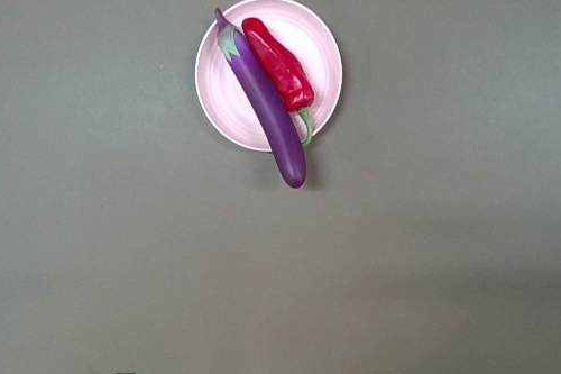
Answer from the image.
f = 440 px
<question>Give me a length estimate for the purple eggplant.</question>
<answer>9.9 inches</answer>
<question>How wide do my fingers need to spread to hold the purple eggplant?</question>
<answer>1.4 inches</answer>
